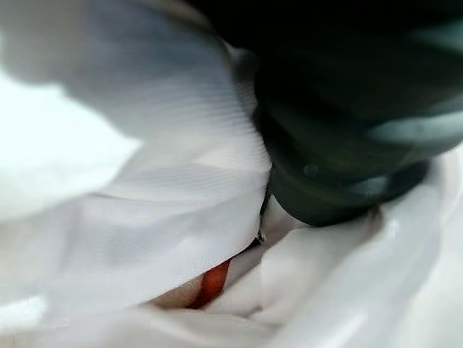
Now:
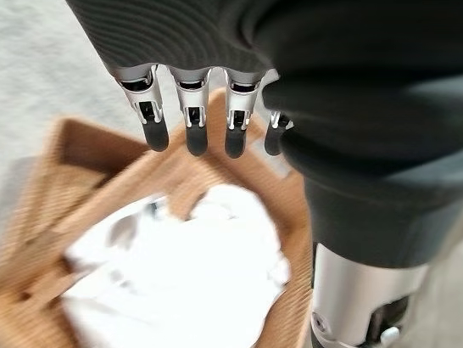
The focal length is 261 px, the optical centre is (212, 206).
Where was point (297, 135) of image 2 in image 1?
on the gripper
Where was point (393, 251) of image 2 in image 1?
on the gripper
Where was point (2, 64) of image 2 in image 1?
out of view
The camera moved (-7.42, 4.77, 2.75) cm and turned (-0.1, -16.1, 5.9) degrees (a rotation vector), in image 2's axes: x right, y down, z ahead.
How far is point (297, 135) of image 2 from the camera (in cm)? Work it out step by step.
Same point in image 1: it moves with the camera, so can't triangulate
Depth by eye ≈ 6.3 cm
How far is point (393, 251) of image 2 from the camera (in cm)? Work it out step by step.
Same point in image 1: it moves with the camera, so can't triangulate
Depth by eye ≈ 5.5 cm
